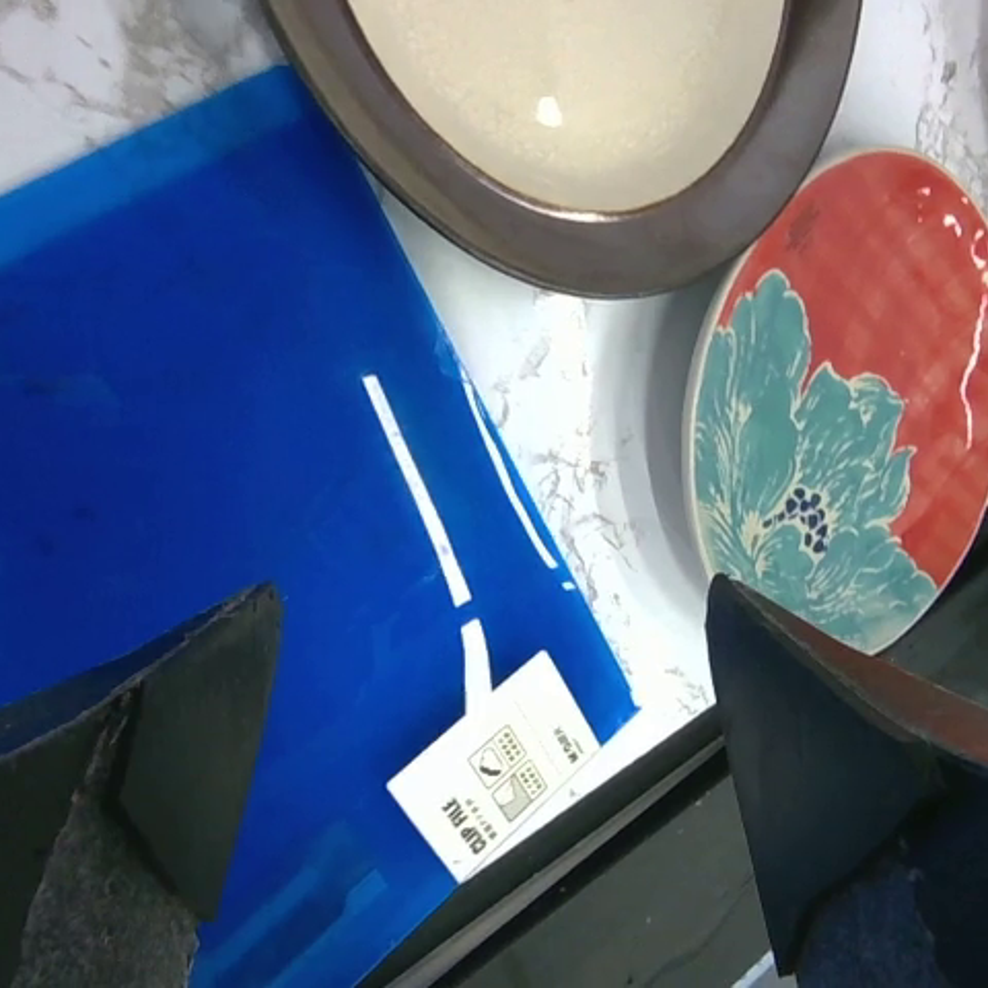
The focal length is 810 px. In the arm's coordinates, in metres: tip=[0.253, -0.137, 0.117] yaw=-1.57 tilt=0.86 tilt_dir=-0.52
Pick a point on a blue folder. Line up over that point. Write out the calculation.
Blue folder: at (138, 410)
Spot straight below the gripper: (313, 511)
Error right in the picture ~ -0.046 m
Error up in the picture ~ 0.031 m
Picture right, in the arm's axes = (cos(yaw), sin(yaw)) = (cos(-1.57), sin(-1.57)) = (0.001, -1.000)
Picture up, in the arm's axes = (-sin(yaw), cos(yaw)) = (1.000, 0.001)
Move = error right * picture right + error up * picture up = -0.046 * (0.001, -1.000) + 0.031 * (1.000, 0.001) = (0.031, 0.046) m
Goal = tip + move = (0.253, -0.137) + (0.031, 0.046) = (0.284, -0.091) m
Distance to move = sqrt(0.031**2 + 0.046**2) = 0.055 m
Lined up already (within 0.02 m)? 0.055 >= 0.02, so no
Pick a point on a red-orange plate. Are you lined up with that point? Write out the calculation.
Red-orange plate: at (857, 390)
Spot straight below the gripper: (313, 511)
Error right in the picture ~ 0.245 m
Error up in the picture ~ 0.032 m
Picture right, in the arm's axes = (cos(yaw), sin(yaw)) = (cos(-1.57), sin(-1.57)) = (0.001, -1.000)
Picture up, in the arm's axes = (-sin(yaw), cos(yaw)) = (1.000, 0.001)
Move = error right * picture right + error up * picture up = 0.245 * (0.001, -1.000) + 0.032 * (1.000, 0.001) = (0.032, -0.245) m
Goal = tip + move = (0.253, -0.137) + (0.032, -0.245) = (0.285, -0.382) m
Distance to move = sqrt(0.032**2 + (-0.245)**2) = 0.247 m
Lined up (within 0.02 m)? 0.247 >= 0.02, so no
